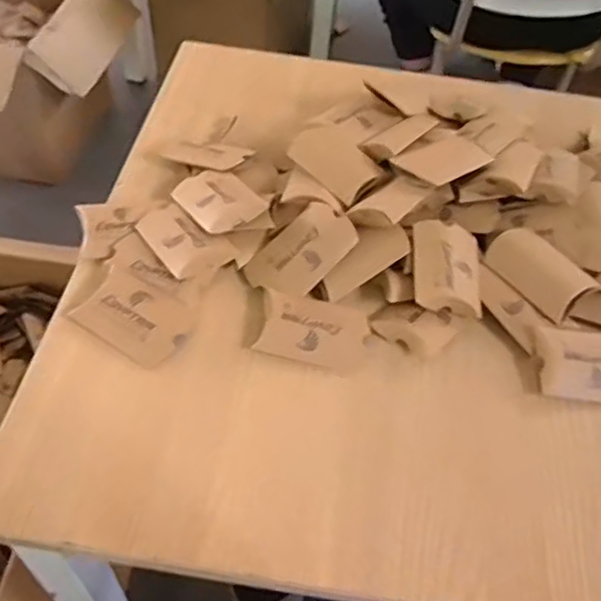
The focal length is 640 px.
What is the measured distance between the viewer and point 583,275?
53.6cm

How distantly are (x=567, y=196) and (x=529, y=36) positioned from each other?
36.76 inches

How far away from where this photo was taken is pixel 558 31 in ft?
4.328

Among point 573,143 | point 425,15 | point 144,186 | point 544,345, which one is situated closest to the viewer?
point 544,345

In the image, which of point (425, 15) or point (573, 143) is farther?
point (425, 15)

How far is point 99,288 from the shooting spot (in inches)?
19.97

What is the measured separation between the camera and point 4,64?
4.588 ft

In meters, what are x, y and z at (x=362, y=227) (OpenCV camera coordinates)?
(0.052, -0.061, 0.540)

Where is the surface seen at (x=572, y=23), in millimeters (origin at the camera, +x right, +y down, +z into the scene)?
(538, -548, 1298)

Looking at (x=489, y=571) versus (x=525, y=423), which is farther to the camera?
(x=525, y=423)

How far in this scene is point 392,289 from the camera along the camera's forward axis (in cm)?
52.2

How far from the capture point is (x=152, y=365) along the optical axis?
47.0 cm

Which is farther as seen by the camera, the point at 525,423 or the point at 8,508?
the point at 525,423

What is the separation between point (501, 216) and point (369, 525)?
1.023 feet

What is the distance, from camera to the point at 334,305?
0.514 meters

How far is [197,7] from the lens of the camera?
170.7 centimetres

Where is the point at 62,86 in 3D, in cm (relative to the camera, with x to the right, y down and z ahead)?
(-53.4, -47.9, 143.6)

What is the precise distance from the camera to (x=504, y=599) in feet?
1.290

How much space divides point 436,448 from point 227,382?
0.159m

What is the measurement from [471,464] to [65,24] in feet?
4.665

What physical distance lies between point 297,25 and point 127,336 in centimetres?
154.8

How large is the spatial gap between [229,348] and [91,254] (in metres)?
0.150

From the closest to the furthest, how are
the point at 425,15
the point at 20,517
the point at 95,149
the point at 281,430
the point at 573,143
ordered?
1. the point at 20,517
2. the point at 281,430
3. the point at 573,143
4. the point at 425,15
5. the point at 95,149
